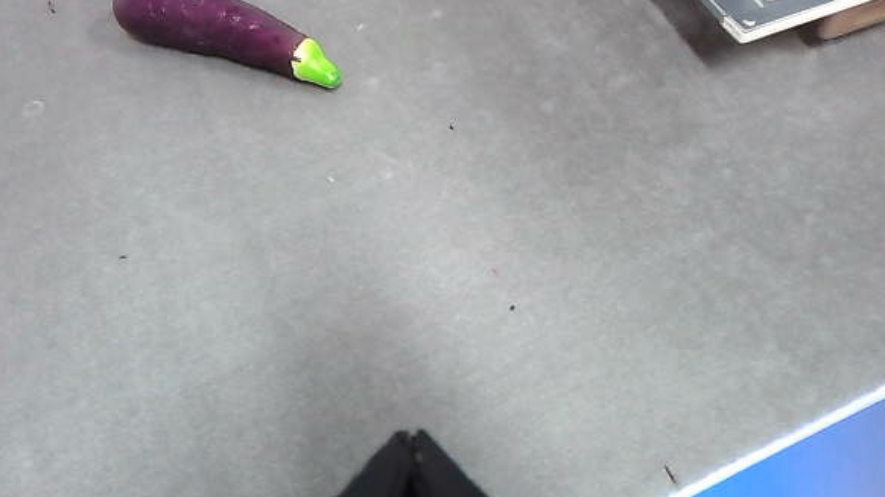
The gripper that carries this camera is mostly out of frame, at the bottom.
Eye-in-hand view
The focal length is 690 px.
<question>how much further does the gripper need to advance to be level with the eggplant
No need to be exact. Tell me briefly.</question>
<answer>379mm or so.</answer>
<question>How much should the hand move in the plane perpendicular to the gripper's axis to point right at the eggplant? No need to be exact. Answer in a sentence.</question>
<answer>Go 121mm to the left and 88mm up.</answer>
